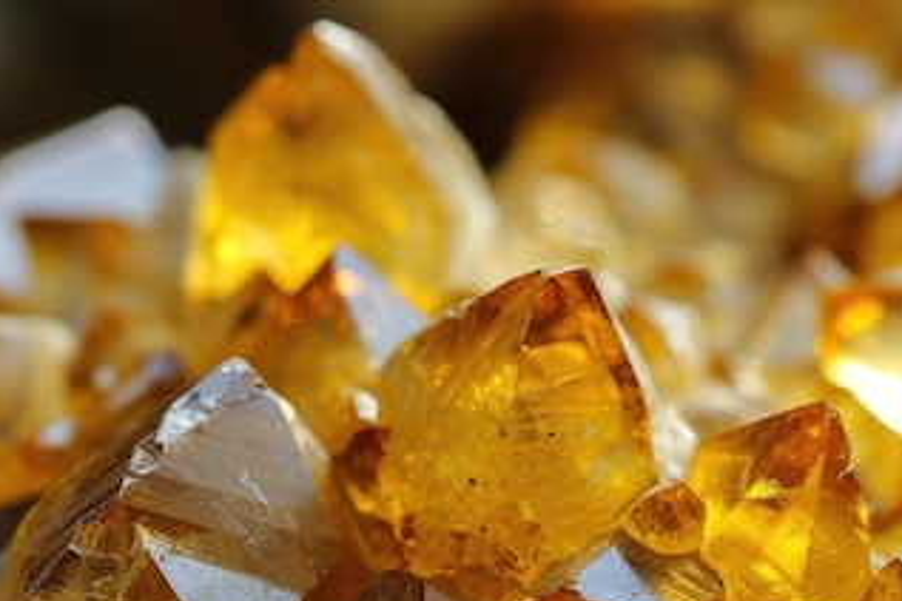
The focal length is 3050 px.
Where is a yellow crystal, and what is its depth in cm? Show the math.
Position in the image: (510, 437)
Edges: (445, 585), (584, 272)
Size in the image = sqrt((584 - 445)**2 + (585 - 272)**2) = 342 px
Physical size ~ 1.7 cm
Distance = focal length * physical size / size in the image = 3050 * 1.7 / 342 = 15.2 cm
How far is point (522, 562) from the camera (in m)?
0.148
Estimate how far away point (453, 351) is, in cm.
14.9
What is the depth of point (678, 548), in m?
0.143
